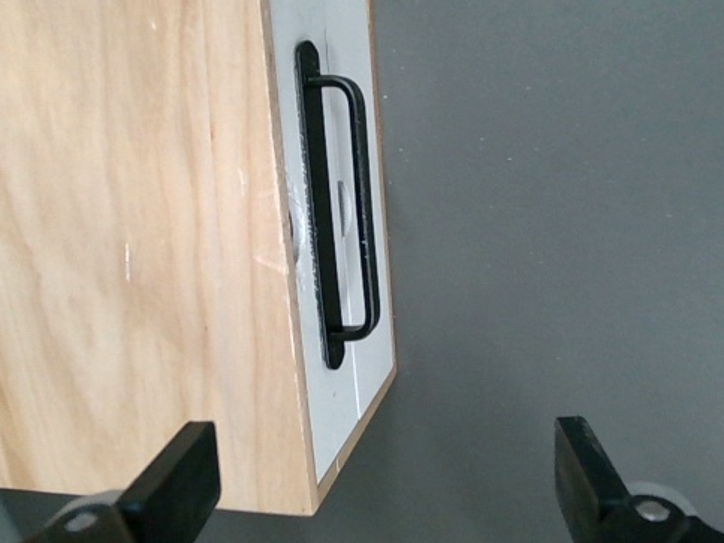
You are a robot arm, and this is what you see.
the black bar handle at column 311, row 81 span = 16.4 centimeters.
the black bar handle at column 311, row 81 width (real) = 3.7 centimeters.
